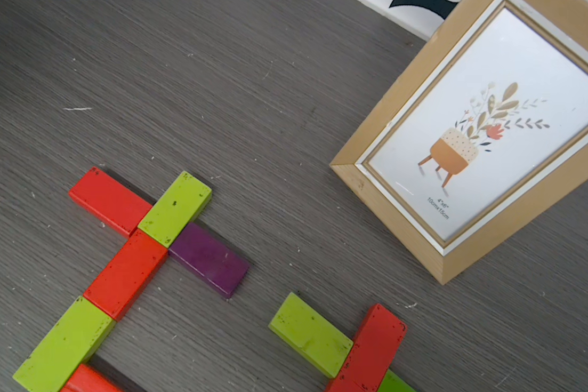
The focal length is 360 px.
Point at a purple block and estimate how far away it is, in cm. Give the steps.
Pixel: (200, 251)
Opposite edges: (178, 235), (239, 282)
Apparent size = √((239 − 178)² + (282 − 235)²) = 77 px
True size ≈ 5.9 cm
Distance = focal length × true size ÷ apparent size = 360 × 5.9 ÷ 77 = 27.6 cm
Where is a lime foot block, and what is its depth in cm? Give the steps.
Pixel: (72, 342)
Opposite edges: (46, 335), (80, 363)
Apparent size = √((80 − 46)² + (363 − 335)²) = 44 px
True size ≈ 2.9 cm
Distance = focal length × true size ÷ apparent size = 360 × 2.9 ÷ 44 = 23.7 cm
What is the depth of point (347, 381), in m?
0.257
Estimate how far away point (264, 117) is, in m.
0.363
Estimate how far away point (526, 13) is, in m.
0.237
